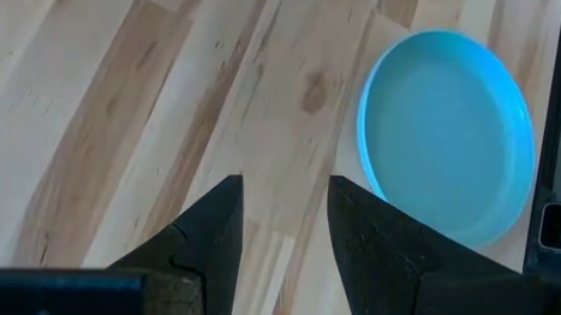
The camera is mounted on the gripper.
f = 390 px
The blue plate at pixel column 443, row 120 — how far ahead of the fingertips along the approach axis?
roughly 23.8 centimeters
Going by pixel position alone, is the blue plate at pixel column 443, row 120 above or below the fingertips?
above
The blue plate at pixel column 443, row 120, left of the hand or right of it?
right
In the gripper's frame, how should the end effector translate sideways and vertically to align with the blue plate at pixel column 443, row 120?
right by 16.0 centimeters; down by 6.1 centimeters
